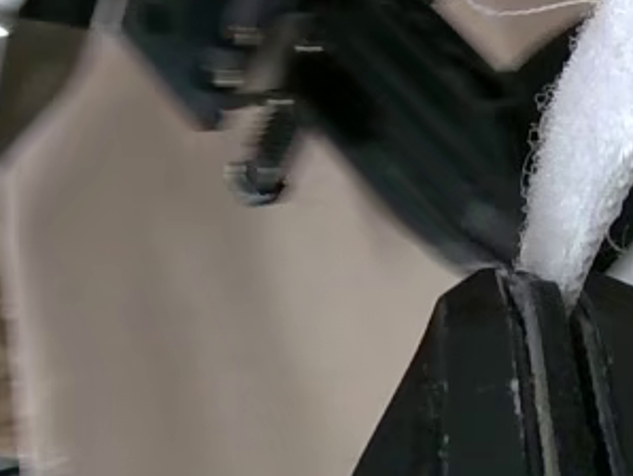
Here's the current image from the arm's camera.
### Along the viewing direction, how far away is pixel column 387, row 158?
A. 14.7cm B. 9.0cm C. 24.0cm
A.

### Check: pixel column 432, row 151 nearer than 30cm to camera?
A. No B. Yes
B.

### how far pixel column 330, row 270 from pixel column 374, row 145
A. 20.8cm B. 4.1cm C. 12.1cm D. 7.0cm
D.

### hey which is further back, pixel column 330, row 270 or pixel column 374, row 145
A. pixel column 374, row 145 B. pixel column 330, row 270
B.

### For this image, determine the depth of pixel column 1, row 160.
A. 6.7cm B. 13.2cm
B.

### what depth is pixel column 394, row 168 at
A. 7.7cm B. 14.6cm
B.

